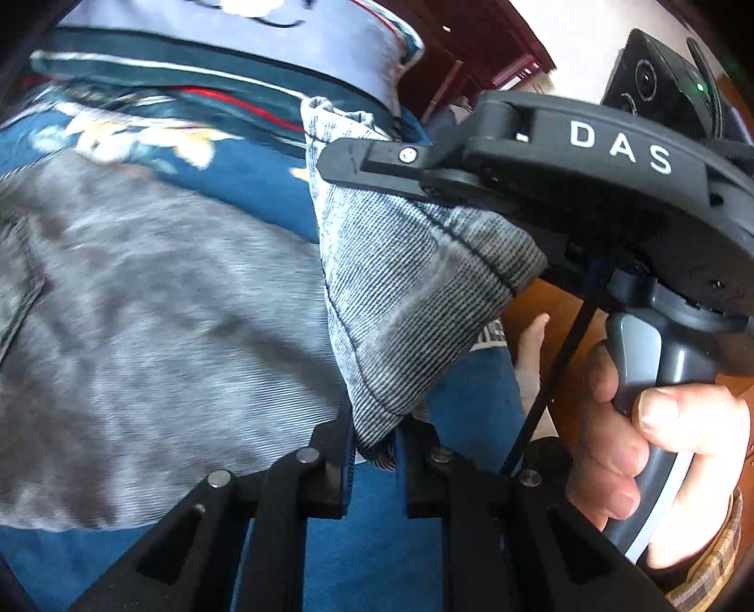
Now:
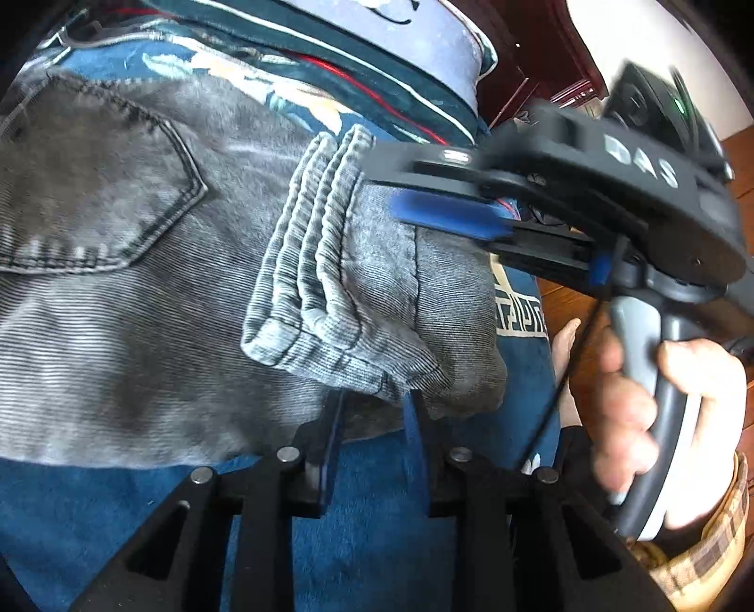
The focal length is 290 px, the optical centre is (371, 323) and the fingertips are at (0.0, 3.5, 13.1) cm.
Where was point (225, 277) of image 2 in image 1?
[60, 368]
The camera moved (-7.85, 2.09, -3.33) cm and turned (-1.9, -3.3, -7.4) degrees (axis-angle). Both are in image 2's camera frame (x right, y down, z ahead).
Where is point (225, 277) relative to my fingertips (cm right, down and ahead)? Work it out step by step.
In image 1: (60, 368)
Lens distortion: too large to triangulate
Estimated depth ~ 11.5 cm
Right of the camera ~ -6.5 cm
Down from the camera ~ -2.0 cm
From the fingertips = (right, down, depth) - fingertips = (-6.5, -2.0, 11.5) - (0.0, 3.5, 13.1) = (-6.5, -5.5, -1.6) cm
Between the fingers? no
